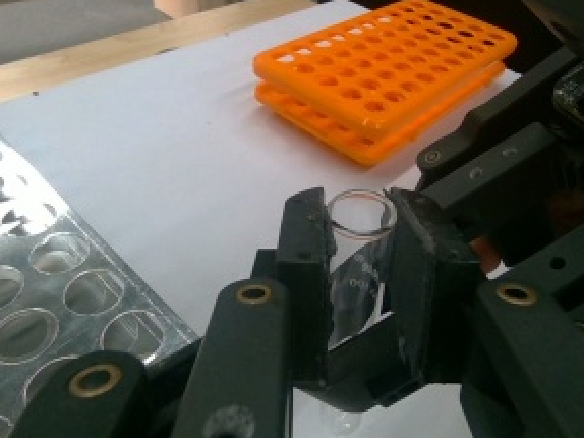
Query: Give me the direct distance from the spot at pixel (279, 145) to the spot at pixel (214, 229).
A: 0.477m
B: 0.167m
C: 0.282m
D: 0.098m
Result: D
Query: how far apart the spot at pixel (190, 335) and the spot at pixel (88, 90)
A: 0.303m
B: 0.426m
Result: A
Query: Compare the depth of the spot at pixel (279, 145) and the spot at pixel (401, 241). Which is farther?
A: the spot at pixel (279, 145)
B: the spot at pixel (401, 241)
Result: A
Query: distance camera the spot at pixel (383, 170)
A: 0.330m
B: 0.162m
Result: A
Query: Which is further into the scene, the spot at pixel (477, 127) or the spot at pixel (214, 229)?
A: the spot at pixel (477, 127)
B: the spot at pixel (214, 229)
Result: B
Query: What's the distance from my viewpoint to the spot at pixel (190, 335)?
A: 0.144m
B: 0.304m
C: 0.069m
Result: A
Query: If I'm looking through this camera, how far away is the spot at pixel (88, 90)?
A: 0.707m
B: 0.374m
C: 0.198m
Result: B
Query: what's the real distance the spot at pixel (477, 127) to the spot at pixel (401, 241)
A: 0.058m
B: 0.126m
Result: A
